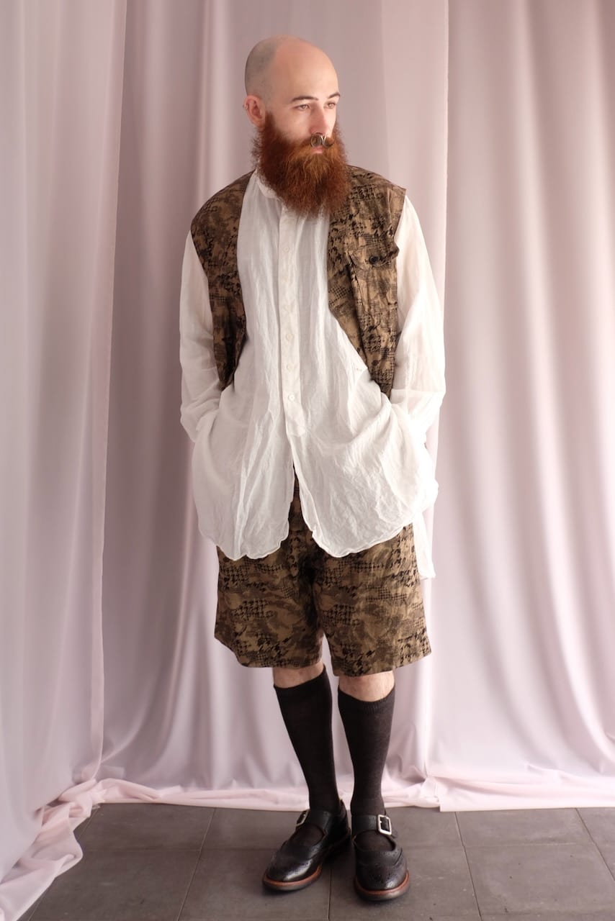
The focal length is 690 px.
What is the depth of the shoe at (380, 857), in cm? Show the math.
Opposite edges: (372, 815), (384, 902)
Actual span across the view: about 19.8 cm
Span in the image = sqrt((384 - 372)^2 + (902 - 815)^2) = 88 px
Distance from the camera = focal length * actual span / span in the image = 690 * 19.8 / 88 = 155.2 cm
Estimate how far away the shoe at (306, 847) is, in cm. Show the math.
Opposite edges: (342, 802), (280, 893)
Actual span across the view: about 24.8 cm
Span in the image = sqrt((342 - 280)^2 + (893 - 802)^2) = 110 px
Distance from the camera = focal length * actual span / span in the image = 690 * 24.8 / 110 = 155.6 cm
